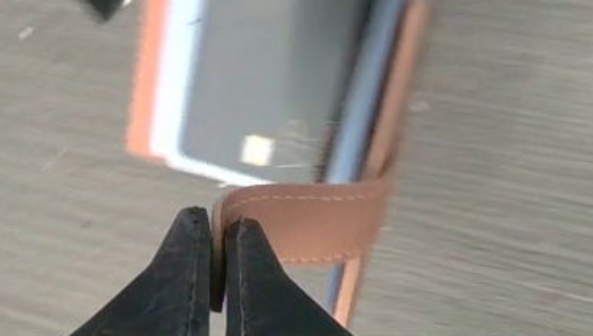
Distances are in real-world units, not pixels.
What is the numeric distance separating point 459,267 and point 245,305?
6.97 inches

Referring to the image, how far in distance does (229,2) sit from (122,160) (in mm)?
83

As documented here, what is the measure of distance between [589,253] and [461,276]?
0.044 metres

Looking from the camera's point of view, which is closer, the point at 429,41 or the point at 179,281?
the point at 179,281

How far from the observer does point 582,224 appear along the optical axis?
0.239m

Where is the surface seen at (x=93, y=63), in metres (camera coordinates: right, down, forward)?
(-0.076, -0.039, 0.249)

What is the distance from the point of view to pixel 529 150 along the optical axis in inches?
9.08

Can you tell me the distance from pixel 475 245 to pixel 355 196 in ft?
0.258

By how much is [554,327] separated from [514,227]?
44 mm

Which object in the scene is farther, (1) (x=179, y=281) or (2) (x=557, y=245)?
(2) (x=557, y=245)

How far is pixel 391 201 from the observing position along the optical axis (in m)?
0.250

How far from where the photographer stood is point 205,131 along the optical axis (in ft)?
0.790

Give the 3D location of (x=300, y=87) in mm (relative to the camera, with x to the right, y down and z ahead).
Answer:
(1, -27, 227)

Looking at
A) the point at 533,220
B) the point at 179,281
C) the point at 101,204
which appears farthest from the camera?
the point at 101,204

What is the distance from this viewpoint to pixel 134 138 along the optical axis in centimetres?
25.3

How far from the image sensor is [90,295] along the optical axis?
30.3 cm

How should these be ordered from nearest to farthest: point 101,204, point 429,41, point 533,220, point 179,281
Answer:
point 179,281
point 429,41
point 533,220
point 101,204

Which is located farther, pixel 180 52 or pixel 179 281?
pixel 180 52

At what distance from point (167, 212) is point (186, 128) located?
46 millimetres

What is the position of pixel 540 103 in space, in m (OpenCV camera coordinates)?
(0.076, -0.021, 0.223)

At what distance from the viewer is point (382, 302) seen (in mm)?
271

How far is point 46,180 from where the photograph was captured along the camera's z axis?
27.9cm

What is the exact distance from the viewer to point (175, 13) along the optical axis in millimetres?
223
